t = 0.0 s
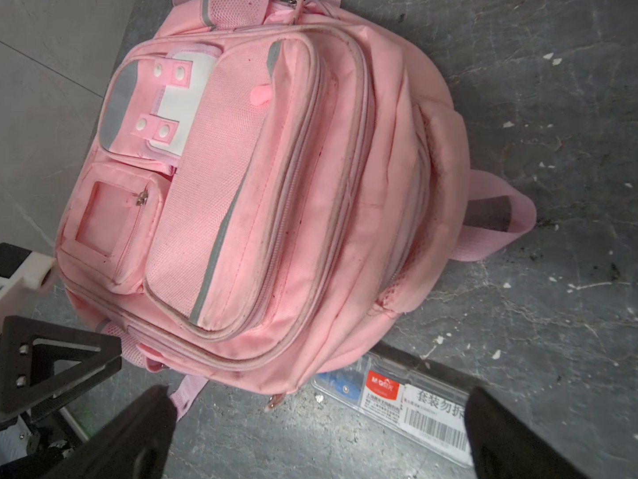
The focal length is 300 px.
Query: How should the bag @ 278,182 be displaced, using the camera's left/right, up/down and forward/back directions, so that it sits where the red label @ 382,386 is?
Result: Right: 0.074 metres; down: 0.142 metres; forward: 0.052 metres
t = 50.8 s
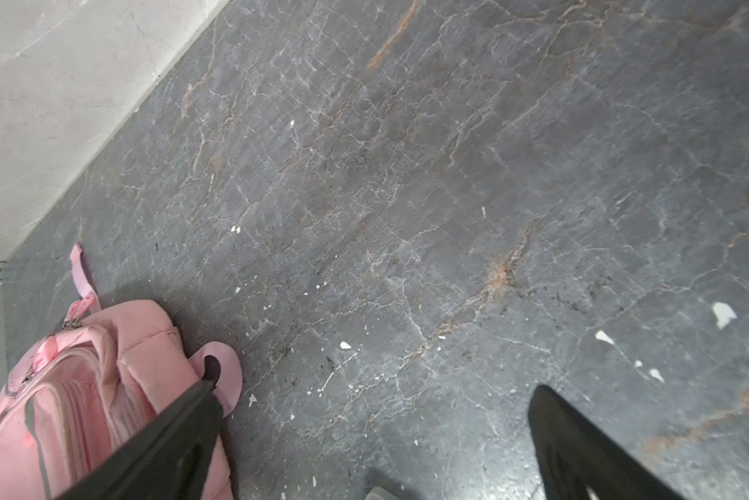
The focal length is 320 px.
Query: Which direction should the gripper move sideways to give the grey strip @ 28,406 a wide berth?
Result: Right
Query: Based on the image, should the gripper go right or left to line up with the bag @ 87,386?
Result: Left
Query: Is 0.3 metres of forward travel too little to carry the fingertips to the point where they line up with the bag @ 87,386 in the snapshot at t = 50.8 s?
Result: No
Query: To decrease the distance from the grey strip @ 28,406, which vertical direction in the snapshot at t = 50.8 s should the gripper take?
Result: Down
